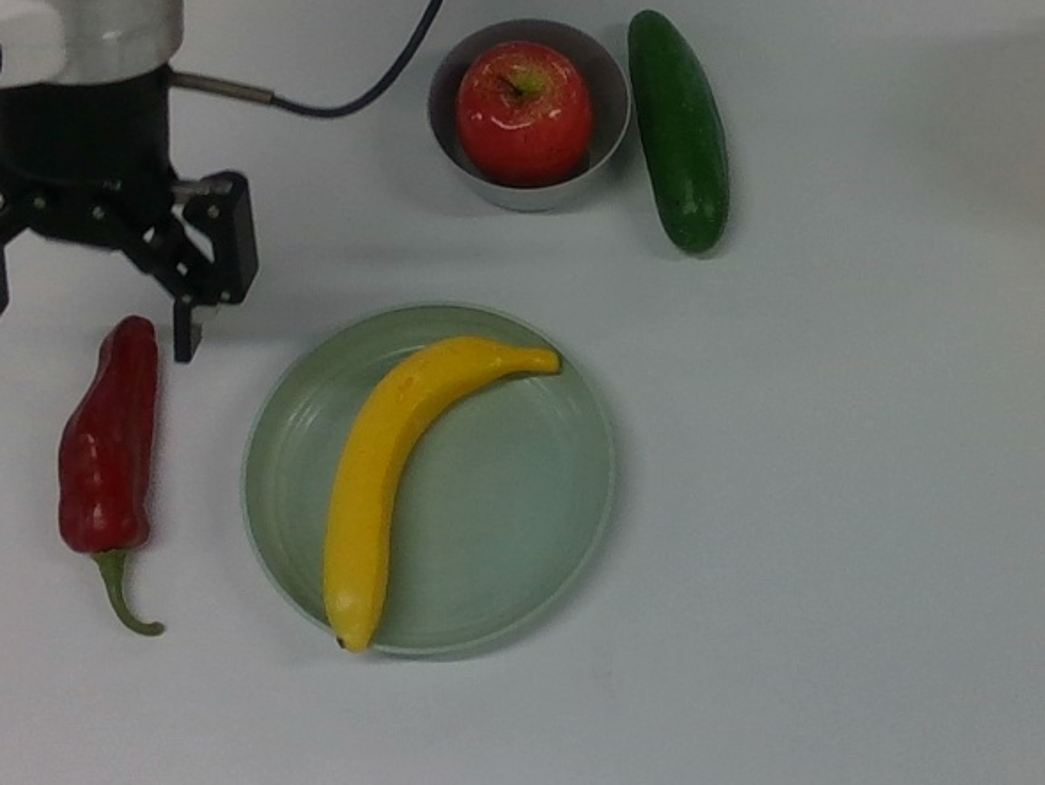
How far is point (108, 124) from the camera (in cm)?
65.5
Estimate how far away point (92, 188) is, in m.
0.70
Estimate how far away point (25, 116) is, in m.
0.65
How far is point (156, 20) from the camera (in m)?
0.63
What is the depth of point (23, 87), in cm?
64.0
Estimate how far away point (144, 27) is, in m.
0.63
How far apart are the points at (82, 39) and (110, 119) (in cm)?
4.6
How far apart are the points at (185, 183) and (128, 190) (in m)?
0.02
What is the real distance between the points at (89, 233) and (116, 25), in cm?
12.9
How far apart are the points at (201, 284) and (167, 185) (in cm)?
5.2
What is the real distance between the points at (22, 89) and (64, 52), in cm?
3.7
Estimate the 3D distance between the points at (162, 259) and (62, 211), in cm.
4.7
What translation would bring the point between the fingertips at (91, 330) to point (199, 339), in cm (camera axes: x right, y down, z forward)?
5.6, 0.4, -1.1
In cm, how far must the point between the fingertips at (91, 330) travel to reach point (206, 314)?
6.1
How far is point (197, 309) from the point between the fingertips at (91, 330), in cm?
6.4
